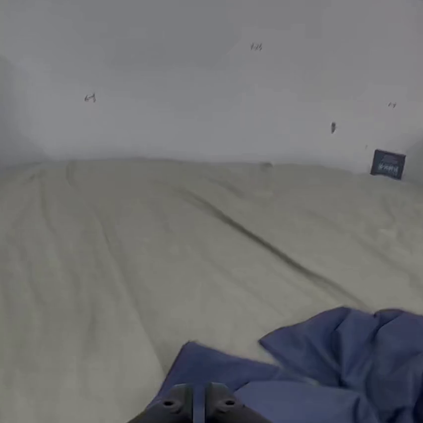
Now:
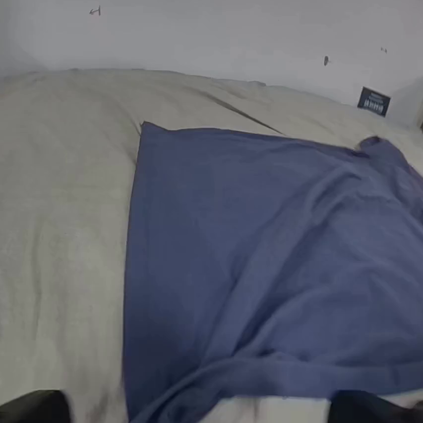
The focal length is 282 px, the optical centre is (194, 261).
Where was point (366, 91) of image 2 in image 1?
[378, 154]
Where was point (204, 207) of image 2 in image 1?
hidden
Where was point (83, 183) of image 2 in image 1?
[44, 367]
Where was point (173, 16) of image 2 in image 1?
[169, 98]
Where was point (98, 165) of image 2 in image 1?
[63, 338]
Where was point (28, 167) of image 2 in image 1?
out of view
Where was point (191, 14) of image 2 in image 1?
[186, 94]
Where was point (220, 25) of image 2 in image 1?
[218, 103]
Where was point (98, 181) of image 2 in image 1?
[59, 366]
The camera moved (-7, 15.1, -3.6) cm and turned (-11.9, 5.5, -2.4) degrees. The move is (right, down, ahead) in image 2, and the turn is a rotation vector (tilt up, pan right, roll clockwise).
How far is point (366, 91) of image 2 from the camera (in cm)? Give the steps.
Match in image 1: (378, 154)
Lens distortion: too large to triangulate
Depth ≈ 101.1 cm
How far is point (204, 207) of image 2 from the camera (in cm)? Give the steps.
Match in image 1: hidden, so can't triangulate
Depth ≈ 31.1 cm
